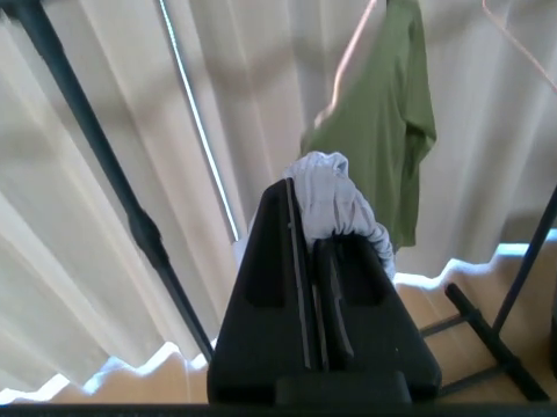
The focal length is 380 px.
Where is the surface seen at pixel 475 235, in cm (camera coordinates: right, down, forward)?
(56.9, 7.9, 110.0)

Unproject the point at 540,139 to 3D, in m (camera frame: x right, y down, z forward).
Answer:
(0.624, -0.165, 0.905)

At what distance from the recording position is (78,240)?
29.08 inches

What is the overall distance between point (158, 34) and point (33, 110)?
21.8 centimetres

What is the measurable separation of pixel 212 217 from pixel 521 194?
2.685 feet

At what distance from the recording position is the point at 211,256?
2.906 ft

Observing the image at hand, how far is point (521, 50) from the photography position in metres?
0.73

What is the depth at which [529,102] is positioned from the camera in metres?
0.83

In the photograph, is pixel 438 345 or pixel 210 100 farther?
pixel 438 345

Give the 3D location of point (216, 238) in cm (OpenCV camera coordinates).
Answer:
(-13.9, 6.6, 85.0)

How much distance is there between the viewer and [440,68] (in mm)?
714

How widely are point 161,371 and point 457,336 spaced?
912 mm

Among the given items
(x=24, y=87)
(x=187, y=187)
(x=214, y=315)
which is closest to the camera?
(x=24, y=87)

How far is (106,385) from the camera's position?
3.776 ft

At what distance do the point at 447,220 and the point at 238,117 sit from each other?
0.67m

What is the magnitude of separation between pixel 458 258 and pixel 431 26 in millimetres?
751

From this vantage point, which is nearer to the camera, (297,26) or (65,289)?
(297,26)

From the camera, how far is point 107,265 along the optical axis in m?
0.81

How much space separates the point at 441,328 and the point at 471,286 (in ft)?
0.60

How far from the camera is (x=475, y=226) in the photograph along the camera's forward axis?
3.521 feet

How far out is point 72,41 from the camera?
1.704 feet

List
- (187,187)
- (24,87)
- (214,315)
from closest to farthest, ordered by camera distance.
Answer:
(24,87), (187,187), (214,315)

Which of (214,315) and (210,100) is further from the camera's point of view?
(214,315)
